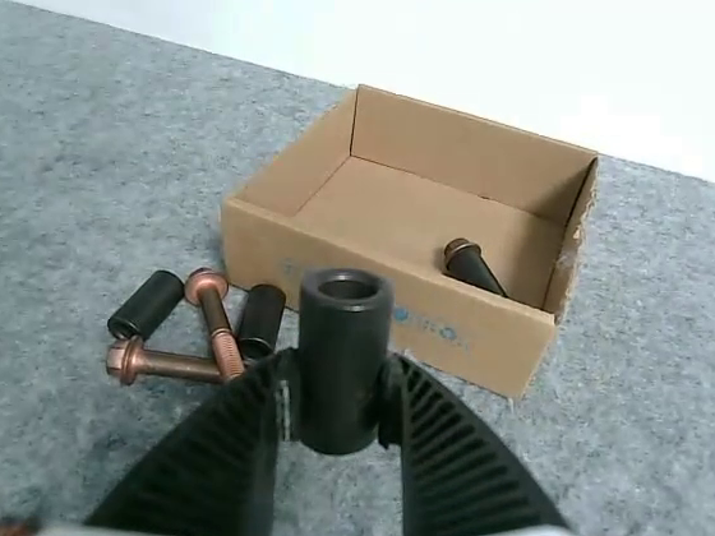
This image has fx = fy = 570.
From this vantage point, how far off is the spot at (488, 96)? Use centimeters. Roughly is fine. 44 cm
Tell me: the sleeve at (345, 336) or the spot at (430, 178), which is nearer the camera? The sleeve at (345, 336)
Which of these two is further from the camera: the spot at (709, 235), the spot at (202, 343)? The spot at (709, 235)
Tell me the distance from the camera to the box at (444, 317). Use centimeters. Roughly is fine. 24 cm
